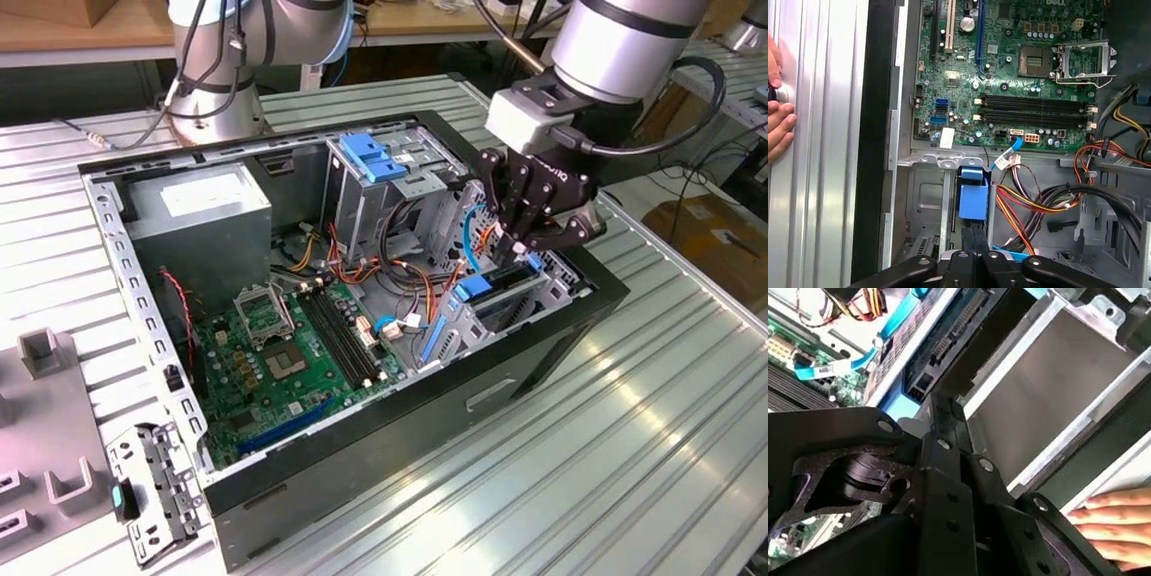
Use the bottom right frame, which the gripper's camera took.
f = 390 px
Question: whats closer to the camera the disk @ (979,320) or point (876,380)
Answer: disk @ (979,320)

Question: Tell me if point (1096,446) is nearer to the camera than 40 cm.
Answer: Yes.

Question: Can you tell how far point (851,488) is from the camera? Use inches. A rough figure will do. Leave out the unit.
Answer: 4

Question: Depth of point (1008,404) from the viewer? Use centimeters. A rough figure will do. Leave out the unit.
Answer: 30

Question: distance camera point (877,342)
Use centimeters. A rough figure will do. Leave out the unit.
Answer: 24

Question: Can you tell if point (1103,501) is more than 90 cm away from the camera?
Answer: No.

